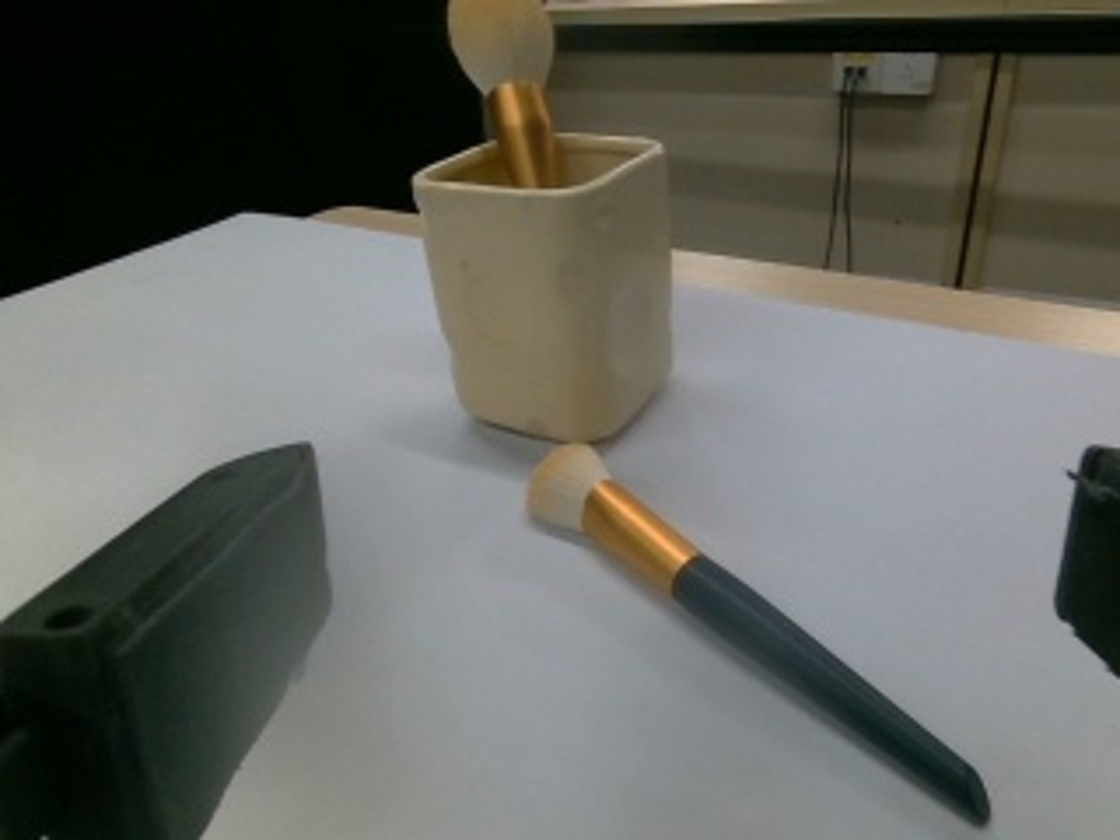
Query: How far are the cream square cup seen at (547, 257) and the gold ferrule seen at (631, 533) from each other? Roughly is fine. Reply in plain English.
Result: Straight-line distance, the cream square cup seen at (547, 257) to the gold ferrule seen at (631, 533): 0.10 m.
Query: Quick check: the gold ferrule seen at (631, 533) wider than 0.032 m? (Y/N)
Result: N
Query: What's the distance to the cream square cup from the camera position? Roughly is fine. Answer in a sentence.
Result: The cream square cup appears at a camera distance of 0.27 m.
